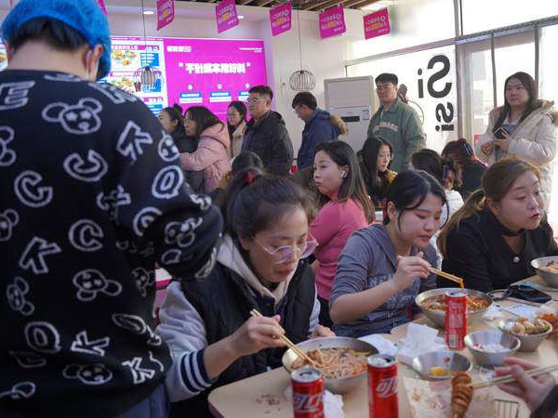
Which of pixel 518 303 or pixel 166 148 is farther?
pixel 518 303

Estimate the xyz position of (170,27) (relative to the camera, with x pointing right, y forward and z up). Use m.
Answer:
(-1.69, 7.89, 2.85)

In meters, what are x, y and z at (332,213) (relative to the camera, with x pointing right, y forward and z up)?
(0.31, 2.88, -0.02)

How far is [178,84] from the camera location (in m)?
7.97

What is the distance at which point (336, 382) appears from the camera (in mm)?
1318

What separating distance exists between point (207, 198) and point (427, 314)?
1119 millimetres

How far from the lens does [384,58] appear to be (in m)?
8.50

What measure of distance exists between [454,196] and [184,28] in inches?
240

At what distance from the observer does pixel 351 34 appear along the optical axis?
8.84m

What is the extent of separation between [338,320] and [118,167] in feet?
4.17

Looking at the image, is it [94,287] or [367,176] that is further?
[367,176]

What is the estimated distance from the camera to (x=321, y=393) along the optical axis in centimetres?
110

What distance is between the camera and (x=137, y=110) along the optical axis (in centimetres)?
104

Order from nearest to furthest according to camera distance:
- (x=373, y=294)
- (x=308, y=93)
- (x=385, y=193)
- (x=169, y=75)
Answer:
(x=373, y=294), (x=385, y=193), (x=308, y=93), (x=169, y=75)

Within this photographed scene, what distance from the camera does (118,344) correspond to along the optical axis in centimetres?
106

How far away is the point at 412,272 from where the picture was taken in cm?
180

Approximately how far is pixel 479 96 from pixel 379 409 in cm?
656

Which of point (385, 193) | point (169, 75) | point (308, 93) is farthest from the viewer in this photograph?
point (169, 75)

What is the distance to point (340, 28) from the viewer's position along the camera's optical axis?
7713 mm

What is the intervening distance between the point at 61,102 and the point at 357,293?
4.33 feet

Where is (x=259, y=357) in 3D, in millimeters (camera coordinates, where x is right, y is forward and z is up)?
(-63, 1671, -497)

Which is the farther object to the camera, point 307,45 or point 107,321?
point 307,45

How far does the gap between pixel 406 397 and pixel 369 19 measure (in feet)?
24.5
